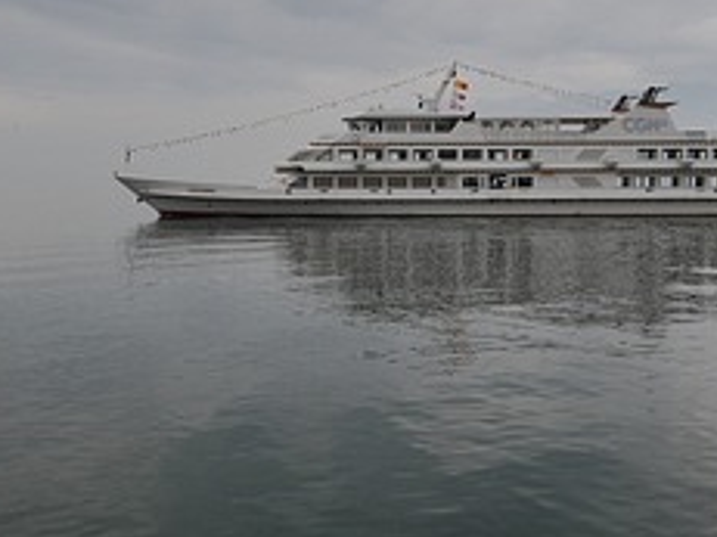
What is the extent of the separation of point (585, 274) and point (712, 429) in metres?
25.2

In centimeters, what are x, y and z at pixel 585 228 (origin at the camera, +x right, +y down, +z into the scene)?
(1540, -273, 6911)

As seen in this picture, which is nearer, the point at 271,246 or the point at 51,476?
the point at 51,476

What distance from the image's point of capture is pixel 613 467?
1328 cm

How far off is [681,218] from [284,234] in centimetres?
3031

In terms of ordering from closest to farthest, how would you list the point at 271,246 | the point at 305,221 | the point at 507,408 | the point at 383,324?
the point at 507,408
the point at 383,324
the point at 271,246
the point at 305,221

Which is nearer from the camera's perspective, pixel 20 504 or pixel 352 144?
pixel 20 504

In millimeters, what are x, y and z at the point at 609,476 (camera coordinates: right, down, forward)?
(3171, 2619, 12872)

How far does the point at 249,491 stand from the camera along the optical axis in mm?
12486

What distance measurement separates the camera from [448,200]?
73.8 m

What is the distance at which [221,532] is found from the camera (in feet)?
36.0

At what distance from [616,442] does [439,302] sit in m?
17.6

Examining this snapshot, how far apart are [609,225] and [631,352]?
168 feet

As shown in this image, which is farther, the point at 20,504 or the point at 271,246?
the point at 271,246

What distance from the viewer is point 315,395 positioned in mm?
18075

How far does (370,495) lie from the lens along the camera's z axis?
12307 millimetres

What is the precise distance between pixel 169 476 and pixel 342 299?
774 inches

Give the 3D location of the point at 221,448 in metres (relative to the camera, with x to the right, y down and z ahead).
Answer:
(-1.94, 2.56, 14.54)

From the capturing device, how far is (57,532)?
1095 centimetres

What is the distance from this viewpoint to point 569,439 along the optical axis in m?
14.7

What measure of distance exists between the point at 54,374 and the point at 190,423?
5.33 meters

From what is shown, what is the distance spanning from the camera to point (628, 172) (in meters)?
74.9

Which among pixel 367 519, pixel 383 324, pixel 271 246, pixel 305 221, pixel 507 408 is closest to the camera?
pixel 367 519
